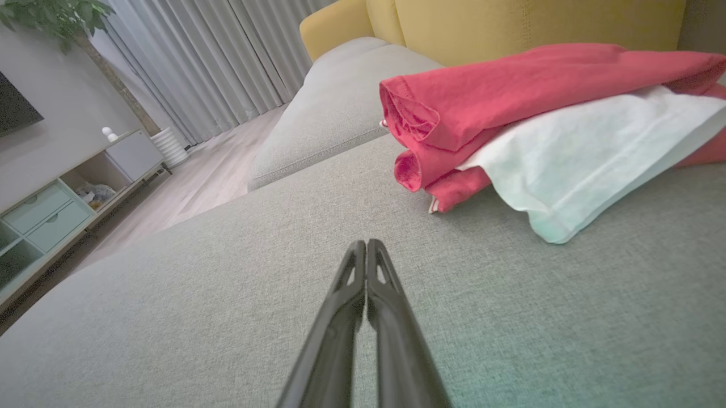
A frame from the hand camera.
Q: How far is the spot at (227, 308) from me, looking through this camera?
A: ~21.5 centimetres
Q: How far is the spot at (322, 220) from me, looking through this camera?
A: ~25.7 centimetres
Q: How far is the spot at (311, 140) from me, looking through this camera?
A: ~59.4 centimetres
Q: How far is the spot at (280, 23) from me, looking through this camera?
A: ~293.9 centimetres
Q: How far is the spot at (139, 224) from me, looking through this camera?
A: ~187.6 centimetres
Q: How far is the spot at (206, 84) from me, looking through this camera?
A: ~321.6 centimetres
